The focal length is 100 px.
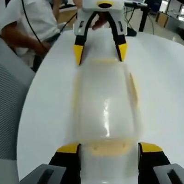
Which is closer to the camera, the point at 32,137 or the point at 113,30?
the point at 32,137

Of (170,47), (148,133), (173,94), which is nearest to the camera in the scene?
(148,133)

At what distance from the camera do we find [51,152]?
13.2cm

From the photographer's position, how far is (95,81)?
0.203 m

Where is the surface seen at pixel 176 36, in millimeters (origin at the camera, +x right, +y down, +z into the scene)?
(3097, -2290, 2206)

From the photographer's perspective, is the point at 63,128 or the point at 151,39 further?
the point at 151,39

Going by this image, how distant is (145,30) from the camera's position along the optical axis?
2030 millimetres

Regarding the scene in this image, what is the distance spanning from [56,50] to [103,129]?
28.4 cm

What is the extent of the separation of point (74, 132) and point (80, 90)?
3.17 inches

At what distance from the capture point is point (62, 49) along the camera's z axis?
0.953 feet

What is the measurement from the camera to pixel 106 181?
0.101 m

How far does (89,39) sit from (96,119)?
279mm

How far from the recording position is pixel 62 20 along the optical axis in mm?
901

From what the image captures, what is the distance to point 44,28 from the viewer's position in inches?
19.32

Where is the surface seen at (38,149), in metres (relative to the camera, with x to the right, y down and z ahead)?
(-0.102, 0.099, 0.134)

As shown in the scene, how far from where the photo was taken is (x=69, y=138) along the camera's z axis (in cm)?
14.5

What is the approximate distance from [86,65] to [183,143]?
28.3 centimetres

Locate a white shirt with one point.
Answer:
(24,20)
